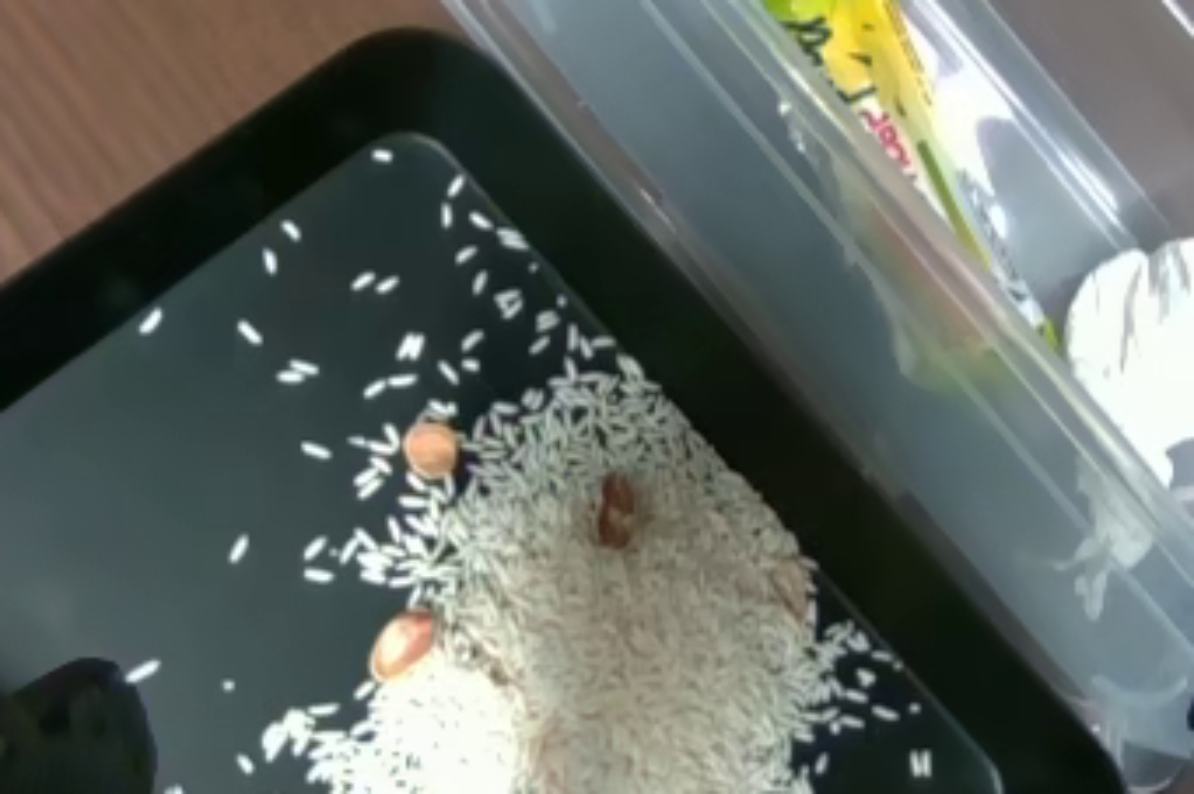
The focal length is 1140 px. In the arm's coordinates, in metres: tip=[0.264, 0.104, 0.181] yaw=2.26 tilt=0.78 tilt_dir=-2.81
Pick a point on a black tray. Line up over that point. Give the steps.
Black tray: pixel (61, 452)
Spot straight below the gripper: (397, 661)
Error right in the picture ≈ -0.080 m
Error up in the picture ≈ 0.046 m
Picture right, in the arm's axes = (cos(yaw), sin(yaw)) = (cos(2.26), sin(2.26)) = (-0.636, 0.772)
Picture up, in the arm's axes = (-sin(yaw), cos(yaw)) = (-0.772, -0.636)
Move = error right × picture right + error up × picture up = -0.080 × (-0.636, 0.772) + 0.046 × (-0.772, -0.636) = (0.015, -0.091) m
Goal = tip + move = (0.264, 0.104) + (0.015, -0.091) = (0.279, 0.013) m
Distance to move = √(0.015² + (-0.091)²) = 0.092 m
Lined up before the move (within 0.02 m)? 0.092 ≥ 0.02, so no
